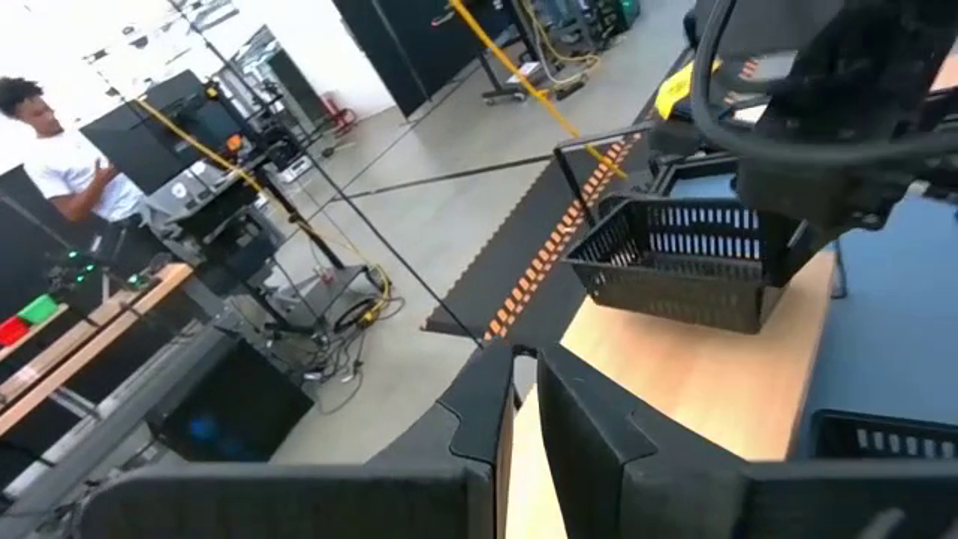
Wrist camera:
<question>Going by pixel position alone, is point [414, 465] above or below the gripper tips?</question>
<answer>below</answer>
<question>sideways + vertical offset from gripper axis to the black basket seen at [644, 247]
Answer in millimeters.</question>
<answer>140 to the right, then 76 down</answer>
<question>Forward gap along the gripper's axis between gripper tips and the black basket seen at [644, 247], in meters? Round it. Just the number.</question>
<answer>0.34</answer>
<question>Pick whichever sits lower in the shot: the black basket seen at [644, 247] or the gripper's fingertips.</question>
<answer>the gripper's fingertips</answer>
